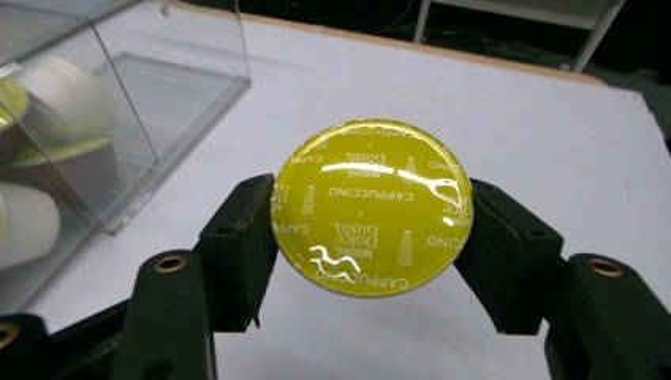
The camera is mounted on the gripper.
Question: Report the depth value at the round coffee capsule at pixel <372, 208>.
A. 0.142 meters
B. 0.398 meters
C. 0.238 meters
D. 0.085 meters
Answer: D.

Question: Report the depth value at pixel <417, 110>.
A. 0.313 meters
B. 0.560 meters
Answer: A.

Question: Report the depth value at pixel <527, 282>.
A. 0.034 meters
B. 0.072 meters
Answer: B.

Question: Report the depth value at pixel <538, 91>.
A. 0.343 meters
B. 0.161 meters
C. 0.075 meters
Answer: A.

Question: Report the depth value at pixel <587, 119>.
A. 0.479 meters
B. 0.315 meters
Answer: B.

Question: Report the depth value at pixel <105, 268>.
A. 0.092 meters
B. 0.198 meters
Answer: B.

